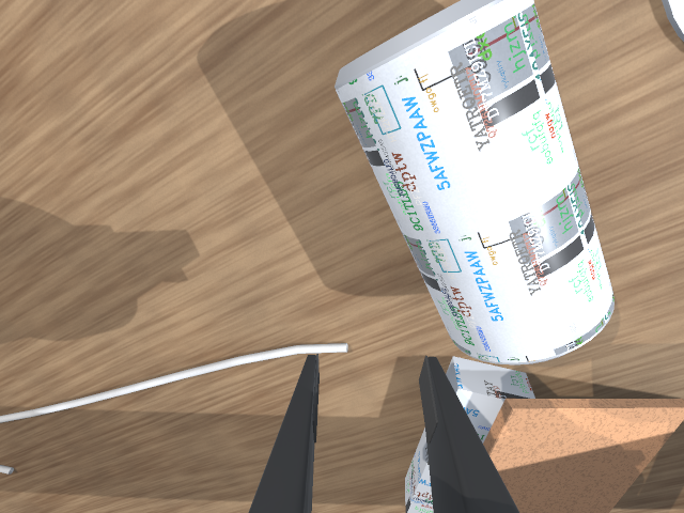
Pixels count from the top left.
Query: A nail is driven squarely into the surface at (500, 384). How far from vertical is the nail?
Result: 90 deg.
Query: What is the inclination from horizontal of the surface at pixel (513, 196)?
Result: 14 deg.
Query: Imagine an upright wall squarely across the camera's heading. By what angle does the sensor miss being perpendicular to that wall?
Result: 27 deg.
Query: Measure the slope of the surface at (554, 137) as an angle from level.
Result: 47 deg.
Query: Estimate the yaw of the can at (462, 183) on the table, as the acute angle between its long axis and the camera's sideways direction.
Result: 63 deg.
